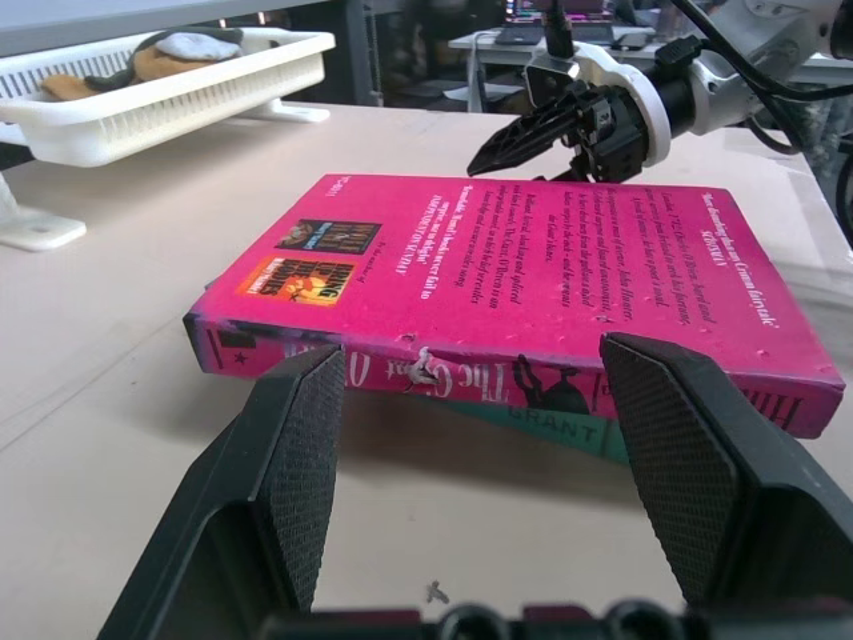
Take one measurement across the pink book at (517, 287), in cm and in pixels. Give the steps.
Actual span ≈ 23.8 cm
Edges: (238, 259), (804, 317)
Span in the image = √((804 - 238)² + (317 - 259)²) = 569 px
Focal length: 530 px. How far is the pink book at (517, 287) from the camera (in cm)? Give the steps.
Depth = focal length × actual span / span in the image = 530 × 23.8 / 569 = 22.2 cm
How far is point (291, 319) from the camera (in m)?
0.21
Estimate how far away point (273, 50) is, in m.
0.53
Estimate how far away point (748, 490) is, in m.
0.06
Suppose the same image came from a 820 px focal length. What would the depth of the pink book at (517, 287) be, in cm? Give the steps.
Depth = focal length × actual span / span in the image = 820 × 23.8 / 569 = 34.3 cm
